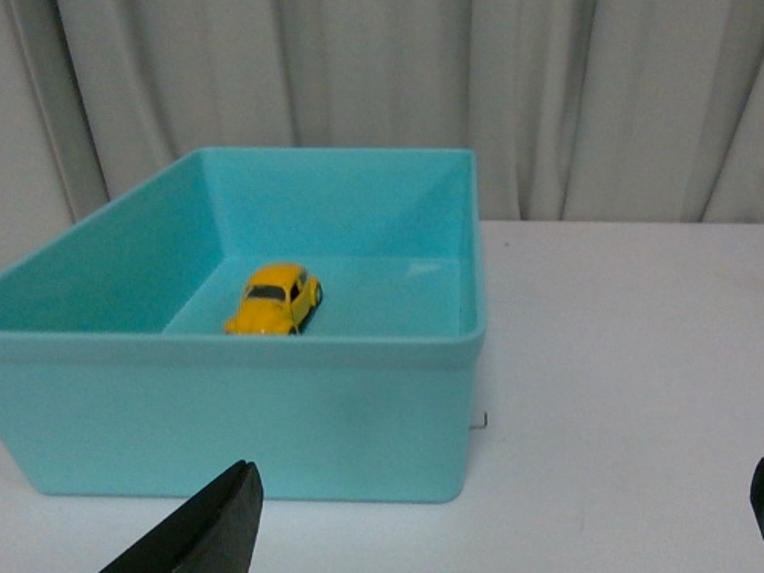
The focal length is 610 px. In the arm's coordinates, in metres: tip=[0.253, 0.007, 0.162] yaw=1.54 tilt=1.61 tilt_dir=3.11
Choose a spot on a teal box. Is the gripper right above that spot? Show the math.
Teal box: at (373, 401)
Where the gripper would land: below the picture
Gap right in the picture ≈ -0.037 m
Gap up in the picture ≈ 0.155 m
Picture right, in the arm's axes = (cos(yaw), sin(yaw)) = (cos(1.54), sin(1.54)) = (0.031, 1.000)
Picture up, in the arm's axes = (-sin(yaw), cos(yaw)) = (-1.000, 0.031)
Move = gap right × picture right + gap up × picture up = -0.037 × (0.031, 1.000) + 0.155 × (-1.000, 0.031) = (-0.156, -0.032) m
Target = tip + move = (0.253, 0.007) + (-0.156, -0.032) = (0.097, -0.025) m
Length of the move = √((-0.156)² + (-0.032)²) = 0.159 m
Lined up (within 0.02 m)? 0.159 ≥ 0.02, so no
